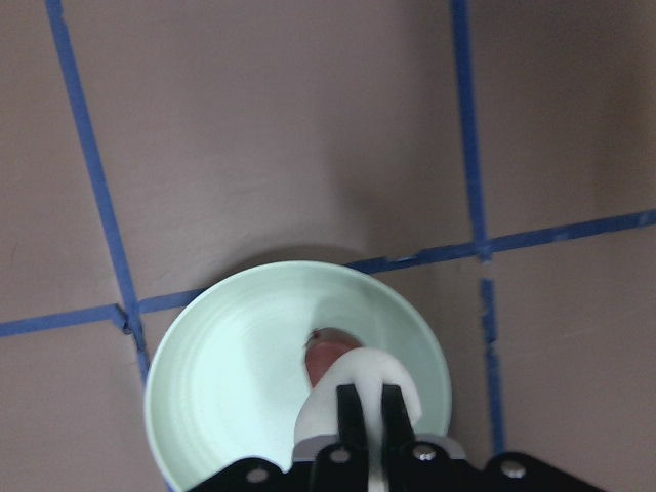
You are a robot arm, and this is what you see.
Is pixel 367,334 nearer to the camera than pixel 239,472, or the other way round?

pixel 239,472

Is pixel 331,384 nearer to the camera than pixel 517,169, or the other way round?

pixel 331,384

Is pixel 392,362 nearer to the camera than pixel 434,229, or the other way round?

pixel 392,362

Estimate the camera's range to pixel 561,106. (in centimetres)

29.6 centimetres

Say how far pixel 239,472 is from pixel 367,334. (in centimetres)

21.8 centimetres

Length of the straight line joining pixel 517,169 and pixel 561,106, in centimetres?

4.6 centimetres

